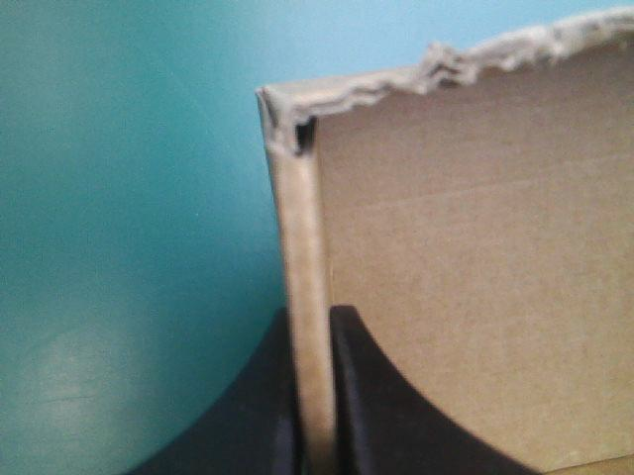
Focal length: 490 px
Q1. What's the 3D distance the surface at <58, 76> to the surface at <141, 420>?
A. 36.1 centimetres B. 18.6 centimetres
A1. B

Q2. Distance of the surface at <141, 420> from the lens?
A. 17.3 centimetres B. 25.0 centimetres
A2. B

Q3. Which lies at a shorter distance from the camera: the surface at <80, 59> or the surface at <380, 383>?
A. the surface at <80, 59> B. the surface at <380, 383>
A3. B

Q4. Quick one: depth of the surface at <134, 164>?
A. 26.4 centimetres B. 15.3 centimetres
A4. A

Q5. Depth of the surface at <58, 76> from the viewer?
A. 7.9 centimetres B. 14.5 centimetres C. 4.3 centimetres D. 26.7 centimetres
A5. D

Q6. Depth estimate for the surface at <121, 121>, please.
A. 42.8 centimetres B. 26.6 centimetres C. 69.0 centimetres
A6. B

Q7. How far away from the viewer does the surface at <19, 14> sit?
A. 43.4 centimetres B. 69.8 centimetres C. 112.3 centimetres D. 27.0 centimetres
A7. D

